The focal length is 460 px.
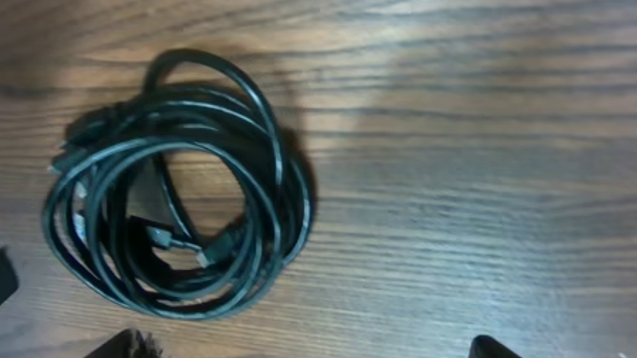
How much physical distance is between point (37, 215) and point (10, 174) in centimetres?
2.8

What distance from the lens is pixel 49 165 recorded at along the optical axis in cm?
25.0

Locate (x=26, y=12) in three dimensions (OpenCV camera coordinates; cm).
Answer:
(-14.0, -8.0, 22.0)

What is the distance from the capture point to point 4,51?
233 millimetres

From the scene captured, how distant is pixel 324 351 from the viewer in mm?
231

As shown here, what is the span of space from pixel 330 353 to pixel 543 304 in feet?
0.338

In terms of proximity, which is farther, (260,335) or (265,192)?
(260,335)

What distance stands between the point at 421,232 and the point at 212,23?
122 millimetres

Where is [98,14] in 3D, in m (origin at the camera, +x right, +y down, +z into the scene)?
(-0.099, -0.074, 0.208)

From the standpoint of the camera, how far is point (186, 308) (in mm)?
208

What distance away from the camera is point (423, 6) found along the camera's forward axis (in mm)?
163

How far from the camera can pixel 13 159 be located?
0.846 feet

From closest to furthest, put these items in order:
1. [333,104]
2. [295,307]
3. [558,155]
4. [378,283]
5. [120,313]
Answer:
[558,155]
[333,104]
[378,283]
[295,307]
[120,313]

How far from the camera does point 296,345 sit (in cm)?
23.6

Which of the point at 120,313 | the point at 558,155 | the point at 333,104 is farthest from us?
the point at 120,313

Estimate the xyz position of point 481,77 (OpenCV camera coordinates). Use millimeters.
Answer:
(58, -36, 165)

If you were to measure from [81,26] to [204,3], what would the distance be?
0.067 m

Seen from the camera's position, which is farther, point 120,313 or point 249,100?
point 120,313

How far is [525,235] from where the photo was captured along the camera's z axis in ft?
0.586

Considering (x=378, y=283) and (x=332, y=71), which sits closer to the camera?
(x=332, y=71)

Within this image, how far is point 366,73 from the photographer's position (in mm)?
178

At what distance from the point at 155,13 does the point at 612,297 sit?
21.8 cm

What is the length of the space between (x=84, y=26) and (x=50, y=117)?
0.056 m
